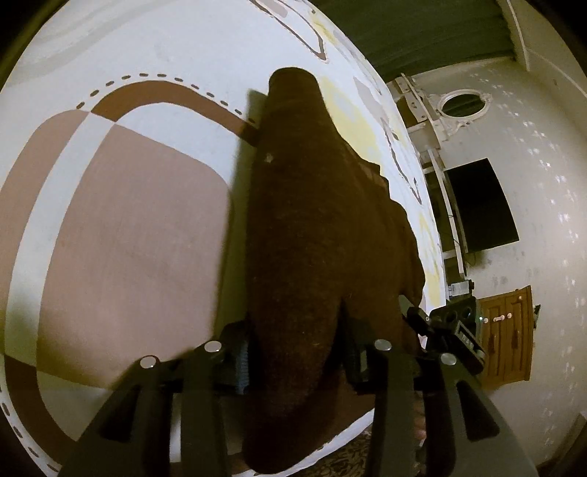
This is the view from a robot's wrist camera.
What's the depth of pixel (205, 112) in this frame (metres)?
0.116 metres
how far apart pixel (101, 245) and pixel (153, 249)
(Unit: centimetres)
2.4 centimetres
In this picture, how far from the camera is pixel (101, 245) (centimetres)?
6.4 centimetres
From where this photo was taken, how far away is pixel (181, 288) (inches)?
3.5 inches
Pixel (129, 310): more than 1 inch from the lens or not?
yes
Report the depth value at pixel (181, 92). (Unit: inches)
4.1 inches
